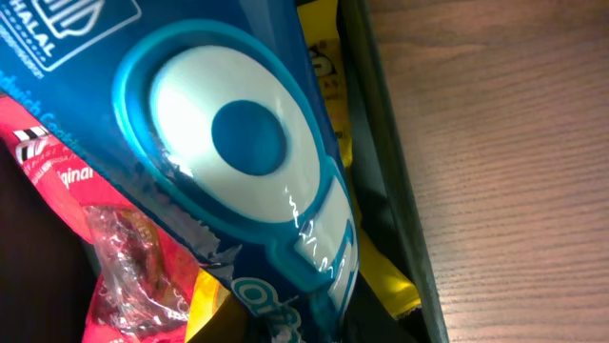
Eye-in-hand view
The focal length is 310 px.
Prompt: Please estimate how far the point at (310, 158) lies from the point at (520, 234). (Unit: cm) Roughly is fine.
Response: 16 centimeters

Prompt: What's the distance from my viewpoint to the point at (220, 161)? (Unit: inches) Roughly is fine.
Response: 2 inches

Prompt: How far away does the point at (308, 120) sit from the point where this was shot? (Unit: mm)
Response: 67 millimeters

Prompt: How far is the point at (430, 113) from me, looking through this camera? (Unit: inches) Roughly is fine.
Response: 6 inches

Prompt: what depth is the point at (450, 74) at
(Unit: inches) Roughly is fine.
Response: 6 inches

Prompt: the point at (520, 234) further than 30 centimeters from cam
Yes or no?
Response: no

